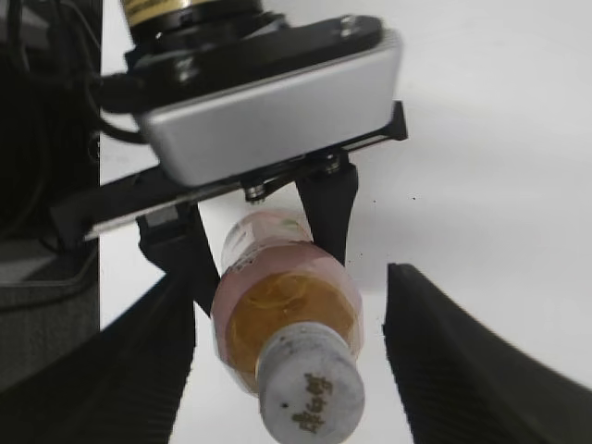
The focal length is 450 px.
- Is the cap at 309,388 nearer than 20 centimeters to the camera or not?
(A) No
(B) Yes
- B
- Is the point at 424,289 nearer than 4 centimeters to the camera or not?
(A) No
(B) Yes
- A
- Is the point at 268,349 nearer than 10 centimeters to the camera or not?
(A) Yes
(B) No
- B
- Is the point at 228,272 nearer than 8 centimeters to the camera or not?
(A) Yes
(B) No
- B
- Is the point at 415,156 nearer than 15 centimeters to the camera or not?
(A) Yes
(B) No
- B
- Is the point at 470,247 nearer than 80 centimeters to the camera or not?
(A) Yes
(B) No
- A
